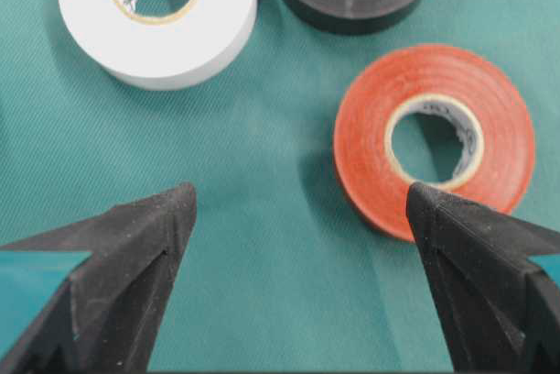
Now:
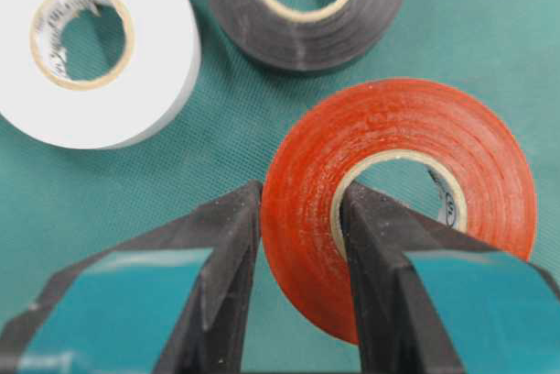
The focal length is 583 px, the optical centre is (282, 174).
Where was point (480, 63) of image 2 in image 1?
[508, 32]
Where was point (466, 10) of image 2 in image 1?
out of view
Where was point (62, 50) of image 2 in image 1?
[133, 0]
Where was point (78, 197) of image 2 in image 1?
[133, 131]
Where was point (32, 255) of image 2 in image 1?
[84, 182]
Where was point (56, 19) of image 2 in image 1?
out of view
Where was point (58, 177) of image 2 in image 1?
[116, 111]
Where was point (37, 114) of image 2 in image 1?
[108, 43]
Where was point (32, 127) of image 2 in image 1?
[103, 54]
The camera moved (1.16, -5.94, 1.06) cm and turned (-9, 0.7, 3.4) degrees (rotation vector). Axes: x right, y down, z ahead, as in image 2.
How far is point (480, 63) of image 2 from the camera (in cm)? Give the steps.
Same point in image 1: (508, 32)
Lens distortion: small
Corrected for the turn = (508, 32) rotated by (9, -0.7, -3.4) degrees = (500, -83)
Disparity in y = -83 - 63 = -146 px
Pixels from centre = -83 - 174 = -257 px
Depth = (focal length · move down - pixels from centre · move ahead) / disparity = (583 · (-5.94) - (-257) · 1.06) / (-146) = (-3463.02 - (-272.42)) / (-146) = -3190.6 / (-146) = 21.9 cm
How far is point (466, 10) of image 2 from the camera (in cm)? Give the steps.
Same point in image 1: out of view, so can't triangulate
Depth by eye ≈ 21.7 cm
